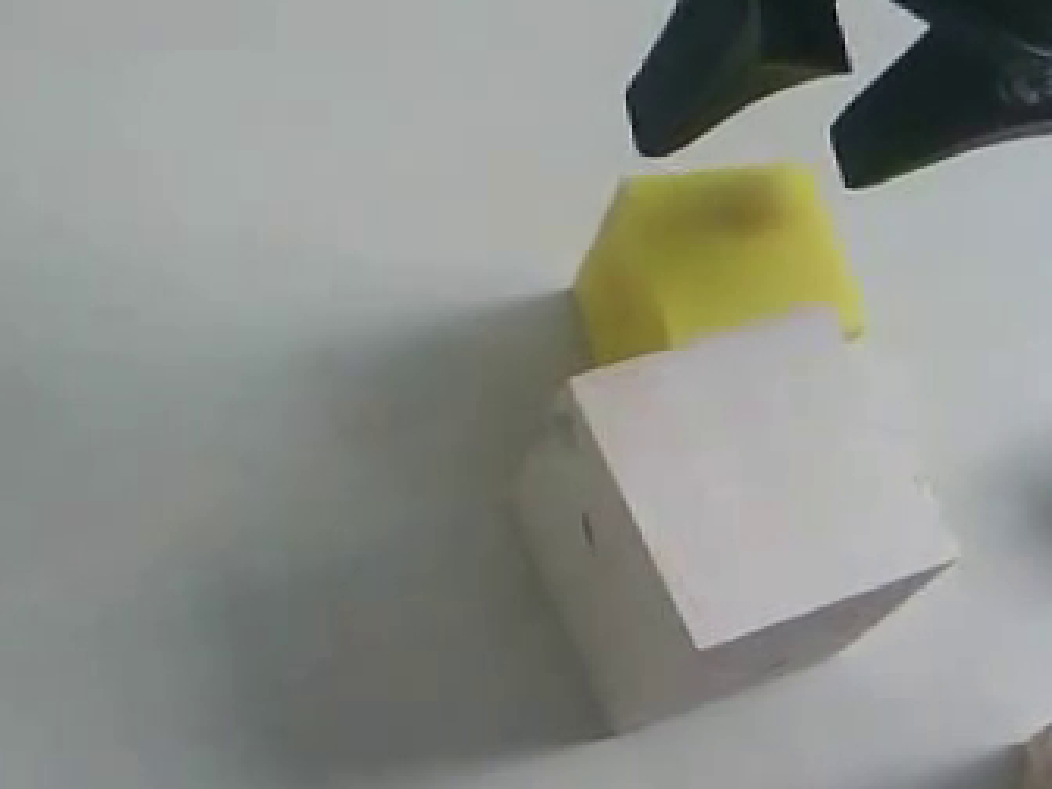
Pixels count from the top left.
Determine whether the medium cube at (x=724, y=499) is wider than 27 cm. Return a boolean.
False
